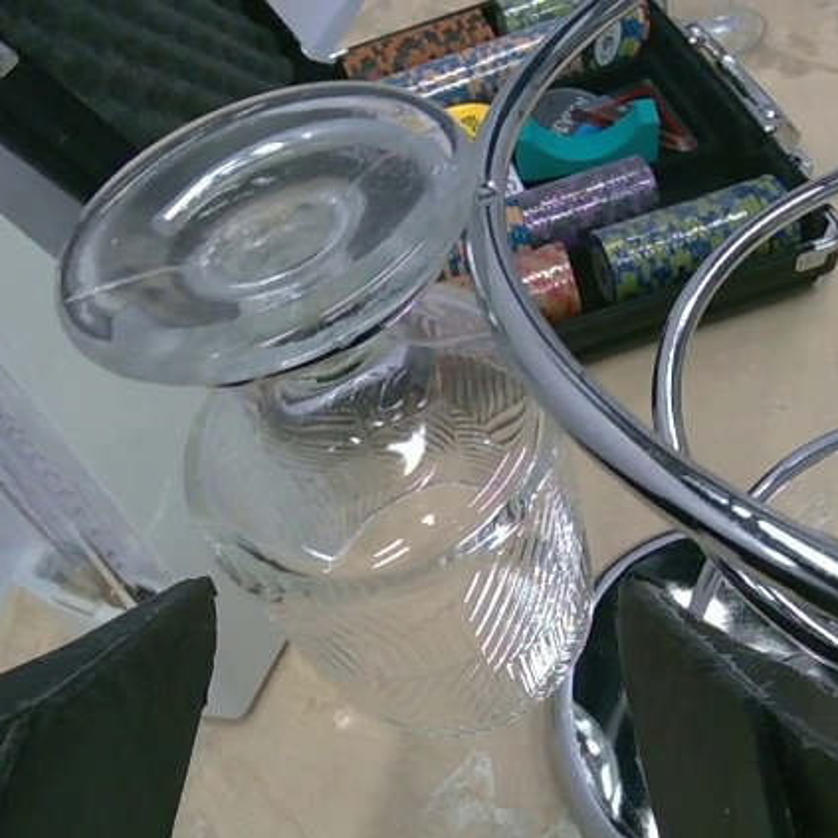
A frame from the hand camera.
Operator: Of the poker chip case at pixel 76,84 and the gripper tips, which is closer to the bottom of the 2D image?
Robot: the gripper tips
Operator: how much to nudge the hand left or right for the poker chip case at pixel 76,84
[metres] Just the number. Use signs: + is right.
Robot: -0.111
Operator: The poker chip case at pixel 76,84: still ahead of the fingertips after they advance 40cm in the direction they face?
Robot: no
